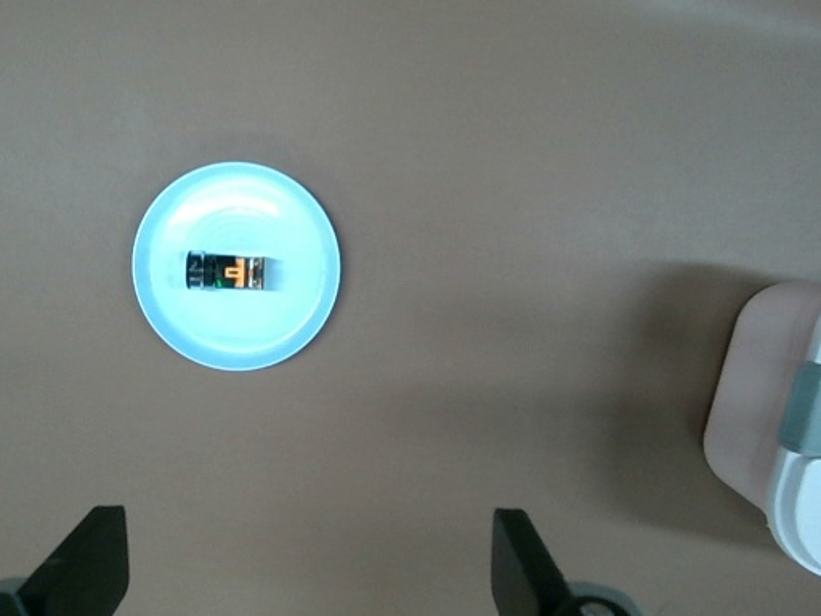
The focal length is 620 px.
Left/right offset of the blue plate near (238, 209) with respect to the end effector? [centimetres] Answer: 9.0 left
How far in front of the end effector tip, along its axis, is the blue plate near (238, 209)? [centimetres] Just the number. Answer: 40.7
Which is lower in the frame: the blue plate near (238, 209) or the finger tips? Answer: the finger tips
